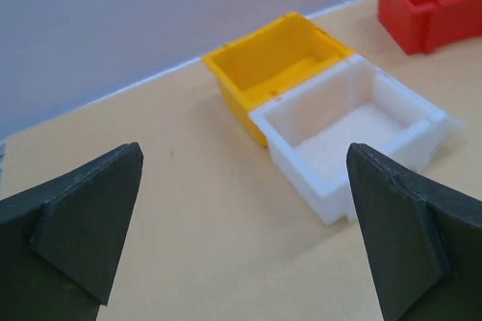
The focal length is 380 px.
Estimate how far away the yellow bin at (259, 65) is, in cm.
51.6
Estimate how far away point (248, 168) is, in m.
0.431
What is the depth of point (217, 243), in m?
0.373
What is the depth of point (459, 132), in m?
0.420
